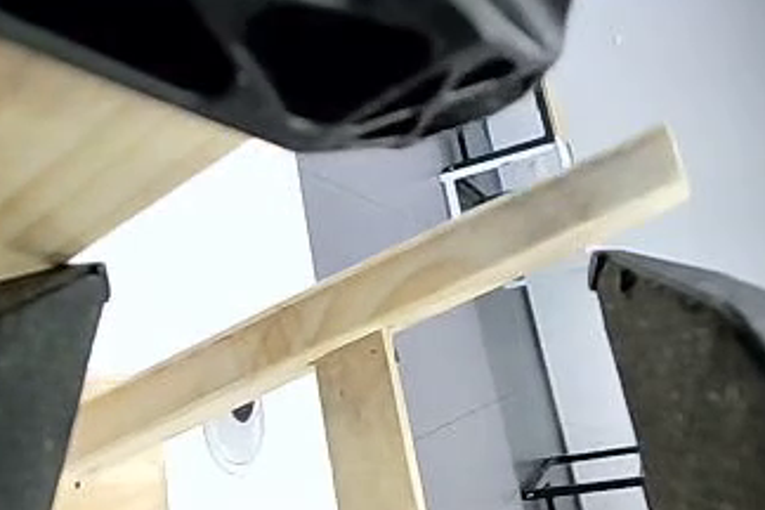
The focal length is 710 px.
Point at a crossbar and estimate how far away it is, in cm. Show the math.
Pixel: (404, 284)
Opposite edges: (348, 269), (377, 331)
Span in pixels = √((377 - 348)² + (331 - 269)²) = 68 px
True span ≈ 1.4 cm
Depth = focal length · true span / span in pixels = 710 · 1.4 / 68 = 14.6 cm
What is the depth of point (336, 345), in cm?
15.0
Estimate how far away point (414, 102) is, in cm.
6.7
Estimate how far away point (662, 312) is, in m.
0.081
